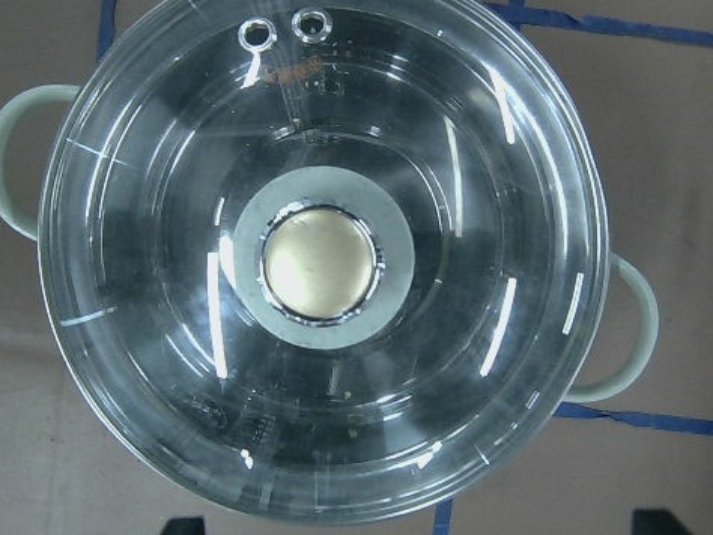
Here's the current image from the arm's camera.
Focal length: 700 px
* **the spot at pixel (442, 508) camera range (cm):** 44.6
* **the spot at pixel (178, 223) distance from lens (cm):** 35.9
* **lens-to-spot at pixel (18, 332) distance (cm):** 43.9
* **farther of the spot at pixel (446, 332) and the spot at pixel (649, 493):** spot at pixel (649, 493)
* **sensor-to-spot at pixel (349, 247) distance (cm):** 23.8
* **straight-line distance the spot at pixel (21, 53) to the spot at pixel (446, 332) (cm):** 30.4
